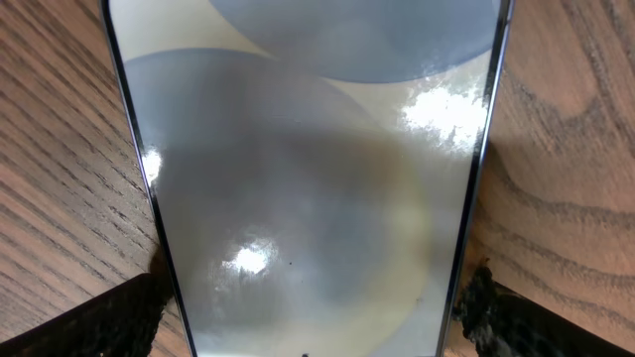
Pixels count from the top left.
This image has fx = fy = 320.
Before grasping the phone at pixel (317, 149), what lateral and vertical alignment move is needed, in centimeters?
0.1 cm right, 4.7 cm up
